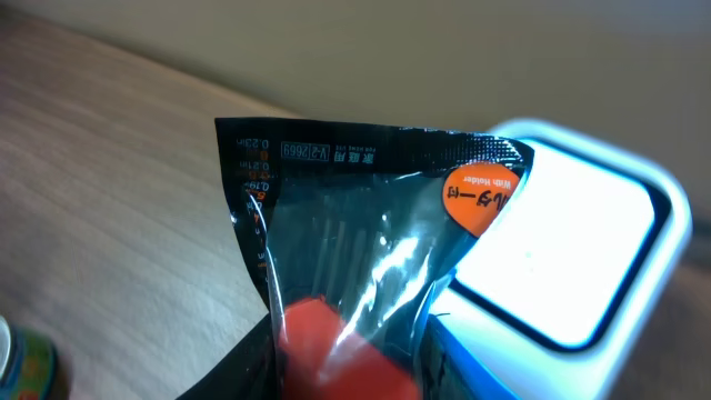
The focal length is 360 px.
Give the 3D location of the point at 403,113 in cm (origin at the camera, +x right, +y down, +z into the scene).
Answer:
(4.1, -6.7, 28.5)

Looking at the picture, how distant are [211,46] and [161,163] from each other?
13.4cm

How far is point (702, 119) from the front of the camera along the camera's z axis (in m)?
0.177

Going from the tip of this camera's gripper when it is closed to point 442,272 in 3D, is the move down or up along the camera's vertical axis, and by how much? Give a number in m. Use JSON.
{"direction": "up", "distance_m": 0.019}

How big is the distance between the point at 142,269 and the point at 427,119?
0.772 ft

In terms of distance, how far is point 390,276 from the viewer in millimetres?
76

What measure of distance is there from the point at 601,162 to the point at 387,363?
0.152 metres

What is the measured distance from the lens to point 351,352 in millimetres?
73

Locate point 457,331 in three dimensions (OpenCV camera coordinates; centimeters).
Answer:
(4.4, 5.6, 15.1)

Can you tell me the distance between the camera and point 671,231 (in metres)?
0.151

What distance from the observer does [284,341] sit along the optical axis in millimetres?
75

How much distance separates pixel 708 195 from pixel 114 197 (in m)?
0.408

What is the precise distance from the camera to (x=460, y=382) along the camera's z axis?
6.0 centimetres

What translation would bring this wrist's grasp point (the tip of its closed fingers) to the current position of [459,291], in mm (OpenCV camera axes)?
(47, 6, 62)

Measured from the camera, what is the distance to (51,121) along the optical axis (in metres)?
0.366

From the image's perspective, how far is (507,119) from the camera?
0.238 m

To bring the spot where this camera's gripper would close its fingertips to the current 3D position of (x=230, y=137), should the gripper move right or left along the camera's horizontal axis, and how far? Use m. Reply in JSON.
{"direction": "left", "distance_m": 0.028}

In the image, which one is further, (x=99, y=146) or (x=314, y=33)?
(x=99, y=146)

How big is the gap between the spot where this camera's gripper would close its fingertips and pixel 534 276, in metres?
0.097

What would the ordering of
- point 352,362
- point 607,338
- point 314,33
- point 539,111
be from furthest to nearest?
point 314,33 → point 539,111 → point 607,338 → point 352,362

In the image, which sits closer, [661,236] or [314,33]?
[661,236]

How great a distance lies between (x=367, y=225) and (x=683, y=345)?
22.2 centimetres

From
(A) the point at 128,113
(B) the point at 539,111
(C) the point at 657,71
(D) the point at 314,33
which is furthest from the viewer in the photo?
(A) the point at 128,113

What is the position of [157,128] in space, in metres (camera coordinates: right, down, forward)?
(-0.187, -0.068, 0.343)

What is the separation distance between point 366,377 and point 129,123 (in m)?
0.373

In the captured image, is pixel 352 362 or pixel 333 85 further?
pixel 333 85

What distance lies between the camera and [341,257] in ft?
0.257
